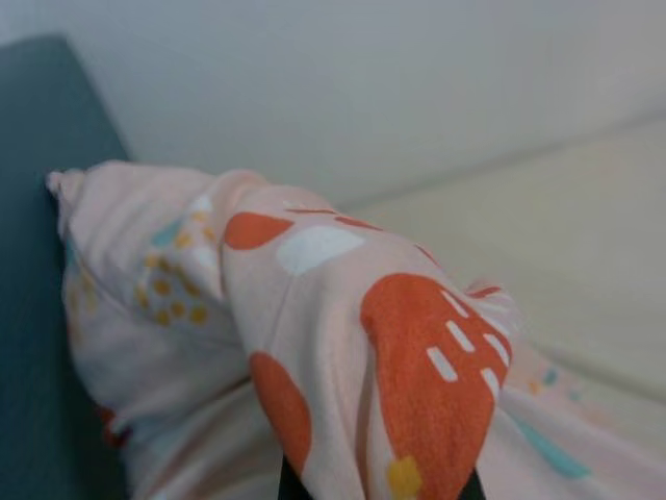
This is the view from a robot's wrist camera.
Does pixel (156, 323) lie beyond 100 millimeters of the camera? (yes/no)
Yes.

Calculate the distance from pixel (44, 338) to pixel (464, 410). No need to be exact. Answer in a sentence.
Measured point to point, pixel (44, 338) and pixel (464, 410) are 365 millimeters apart.

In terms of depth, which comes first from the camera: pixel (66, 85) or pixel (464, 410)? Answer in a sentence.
In the depth comparison of pixel (66, 85) and pixel (464, 410), the closer one is pixel (464, 410).

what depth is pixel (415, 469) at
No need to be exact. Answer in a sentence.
The range from the camera to pixel (415, 469) is 63 millimeters.

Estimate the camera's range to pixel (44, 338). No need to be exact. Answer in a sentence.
Pixel (44, 338) has a depth from the camera of 332 millimeters.

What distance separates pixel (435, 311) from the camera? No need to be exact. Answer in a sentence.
Pixel (435, 311) appears at a camera distance of 83 millimeters.

